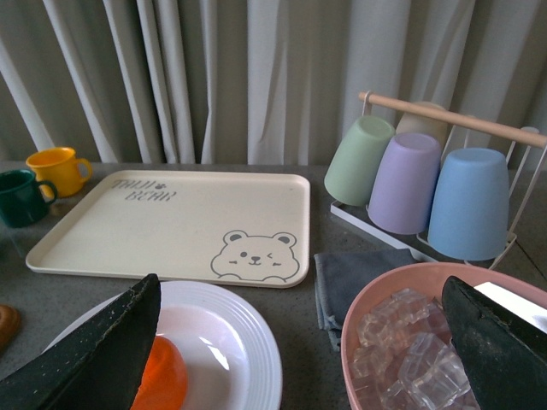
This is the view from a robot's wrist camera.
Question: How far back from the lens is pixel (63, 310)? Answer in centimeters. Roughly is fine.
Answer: Around 39cm.

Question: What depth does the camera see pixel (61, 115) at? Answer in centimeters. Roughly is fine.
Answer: Close to 68cm.

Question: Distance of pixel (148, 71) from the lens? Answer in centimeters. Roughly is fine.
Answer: Around 61cm.

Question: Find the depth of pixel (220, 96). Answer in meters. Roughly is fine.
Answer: 0.62m.

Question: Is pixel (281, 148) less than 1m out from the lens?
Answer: Yep.

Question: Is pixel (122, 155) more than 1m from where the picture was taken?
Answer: Nope.

